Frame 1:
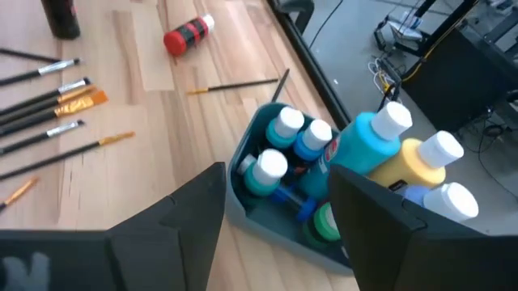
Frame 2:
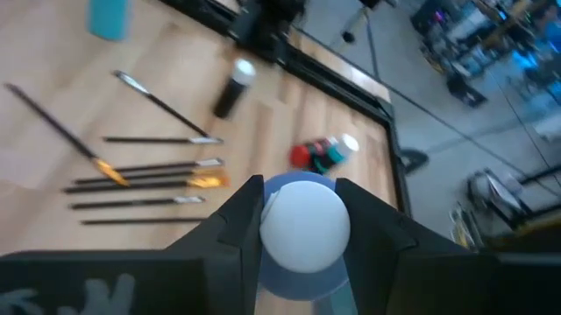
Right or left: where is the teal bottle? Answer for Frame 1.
right
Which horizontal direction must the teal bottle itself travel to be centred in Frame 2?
right
